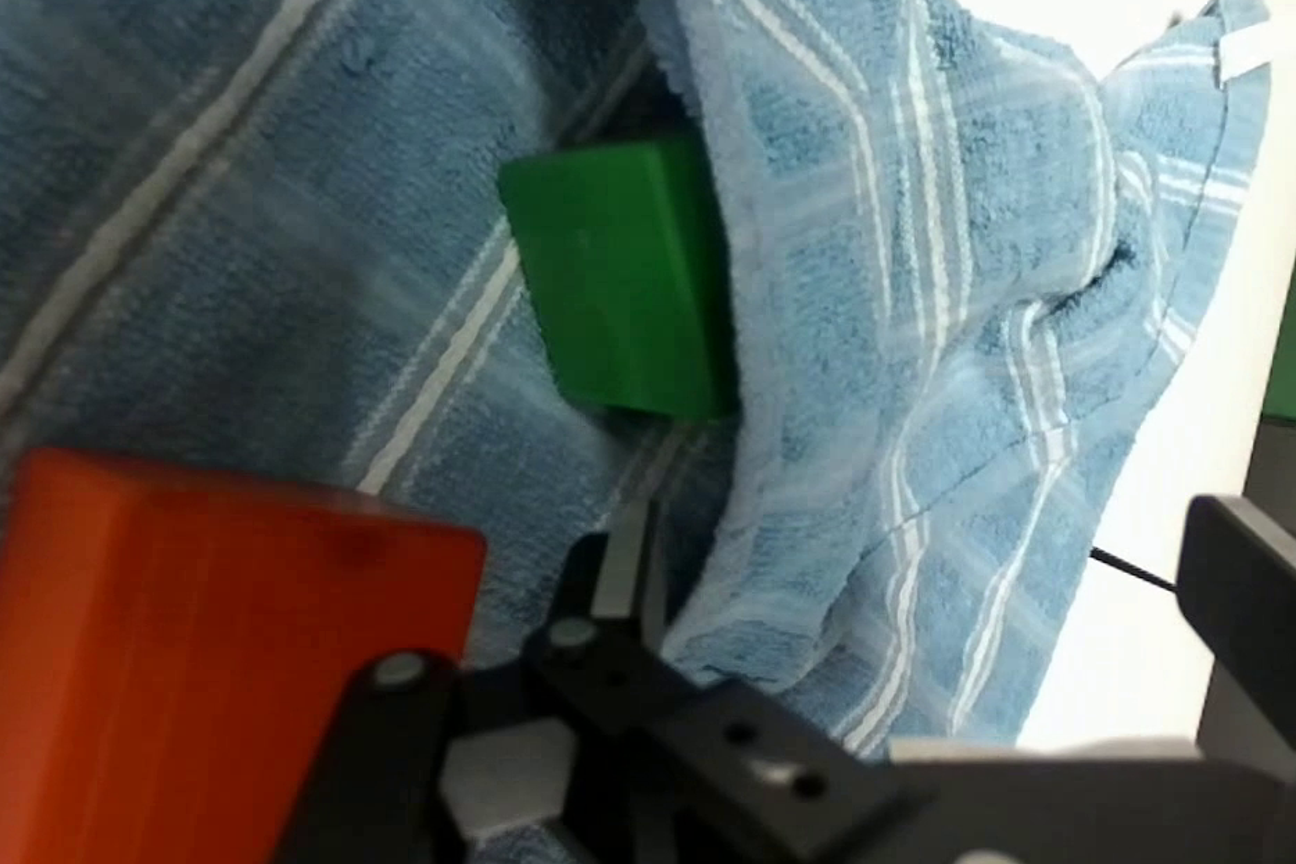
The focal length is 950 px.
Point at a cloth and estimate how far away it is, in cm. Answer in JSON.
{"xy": [189, 264], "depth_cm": 15.1}
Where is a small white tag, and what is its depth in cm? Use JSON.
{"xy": [1292, 31], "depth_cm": 33.1}
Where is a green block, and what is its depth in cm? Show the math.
Position in the image: (614, 218)
Endpoints: (600, 145), (644, 409)
Apparent size = √((644 - 600)² + (409 - 145)²) = 268 px
Real size ≈ 5.0 cm
Distance from the camera = focal length · real size / apparent size = 950 · 5.0 / 268 = 17.7 cm
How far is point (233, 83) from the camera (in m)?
0.151
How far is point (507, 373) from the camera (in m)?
0.195
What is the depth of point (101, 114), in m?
0.138
